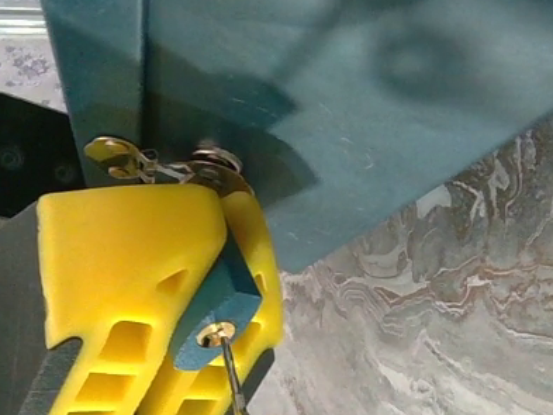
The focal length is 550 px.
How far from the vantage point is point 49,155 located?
184mm

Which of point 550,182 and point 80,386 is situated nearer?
point 80,386

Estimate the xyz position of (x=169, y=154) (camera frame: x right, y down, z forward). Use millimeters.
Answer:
(-24, -12, 123)

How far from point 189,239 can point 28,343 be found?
1.48 inches

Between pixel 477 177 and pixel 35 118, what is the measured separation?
0.473ft

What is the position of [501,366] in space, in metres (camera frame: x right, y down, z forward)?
(0.064, 0.045, 0.157)

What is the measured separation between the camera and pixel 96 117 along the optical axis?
4.32 inches

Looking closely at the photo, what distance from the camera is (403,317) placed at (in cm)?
21.2

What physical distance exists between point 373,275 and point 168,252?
5.89 inches

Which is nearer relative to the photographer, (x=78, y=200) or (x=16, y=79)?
(x=78, y=200)

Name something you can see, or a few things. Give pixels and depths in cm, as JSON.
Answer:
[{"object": "thin key blade", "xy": [234, 386], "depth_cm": 10.7}, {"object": "brass keyhole", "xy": [207, 335], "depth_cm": 11.1}, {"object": "small teal padlock", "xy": [221, 296], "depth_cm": 10.4}]

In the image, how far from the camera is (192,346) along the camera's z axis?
110 mm

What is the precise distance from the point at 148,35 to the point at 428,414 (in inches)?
6.52

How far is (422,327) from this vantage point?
198 millimetres

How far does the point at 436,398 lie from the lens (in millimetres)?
190

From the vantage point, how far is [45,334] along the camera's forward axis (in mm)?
97

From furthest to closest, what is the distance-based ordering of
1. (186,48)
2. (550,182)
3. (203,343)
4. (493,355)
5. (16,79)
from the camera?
1. (16,79)
2. (493,355)
3. (550,182)
4. (203,343)
5. (186,48)

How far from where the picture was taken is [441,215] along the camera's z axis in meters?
0.185
